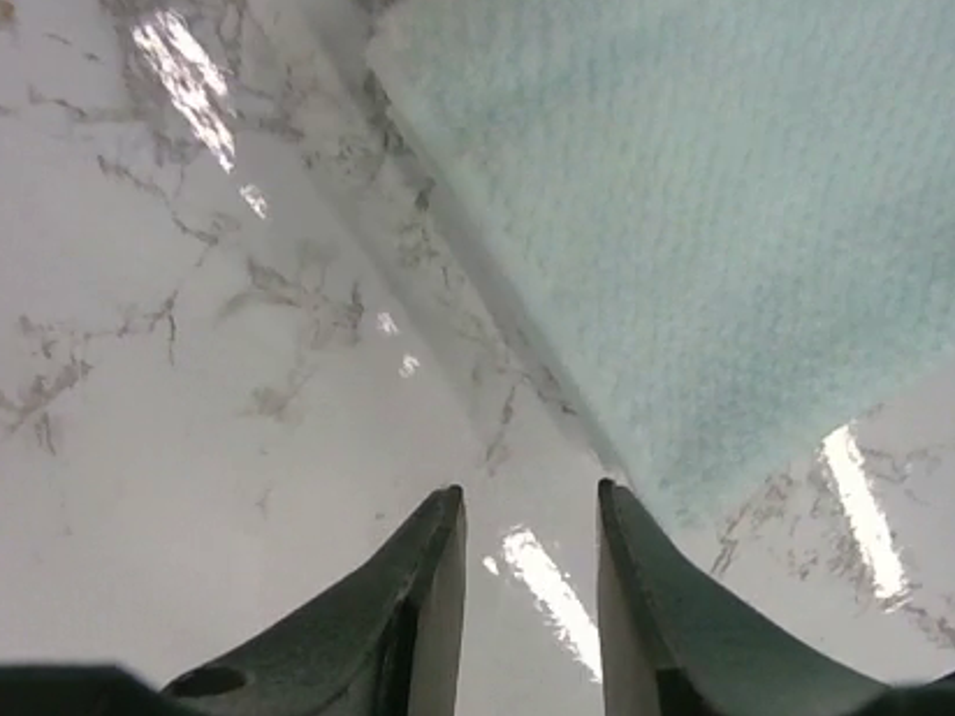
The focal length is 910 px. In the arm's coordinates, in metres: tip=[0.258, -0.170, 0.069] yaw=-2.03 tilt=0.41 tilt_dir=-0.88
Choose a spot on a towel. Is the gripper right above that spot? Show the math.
Towel: pixel (779, 114)
Spot straight below the gripper: (478, 333)
Gap right in the image ≈ 0.063 m
Gap up in the image ≈ 0.048 m
Image right, in the arm's axes = (cos(yaw), sin(yaw)) = (cos(-2.03), sin(-2.03)) = (-0.443, -0.896)
Image up, in the arm's axes = (-sin(yaw), cos(yaw)) = (0.896, -0.443)
Move = gap right × image right + gap up × image up = 0.063 × (-0.443, -0.896) + 0.048 × (0.896, -0.443) = (0.015, -0.078) m
Target = tip + move = (0.258, -0.170) + (0.015, -0.078) = (0.273, -0.248) m
Length of the move = √(0.015² + (-0.078)²) = 0.079 m
Lined up (within 0.02 m)? 0.079 ≥ 0.02, so no
